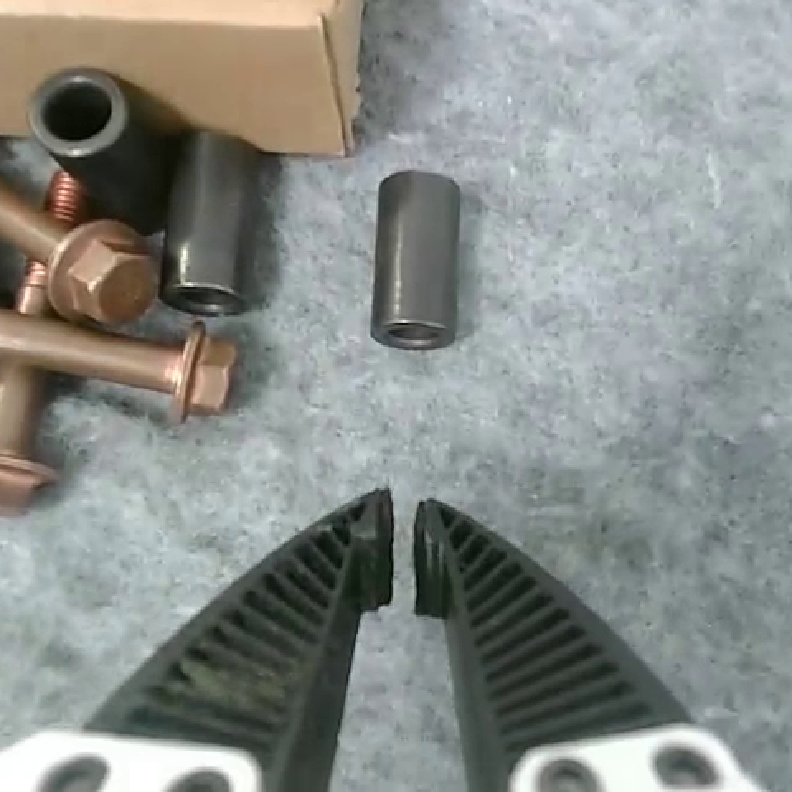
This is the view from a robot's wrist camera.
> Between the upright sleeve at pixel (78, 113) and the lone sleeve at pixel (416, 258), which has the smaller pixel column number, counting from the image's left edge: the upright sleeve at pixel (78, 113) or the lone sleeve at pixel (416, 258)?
the upright sleeve
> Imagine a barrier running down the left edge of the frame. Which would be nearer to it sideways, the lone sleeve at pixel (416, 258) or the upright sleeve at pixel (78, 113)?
the upright sleeve
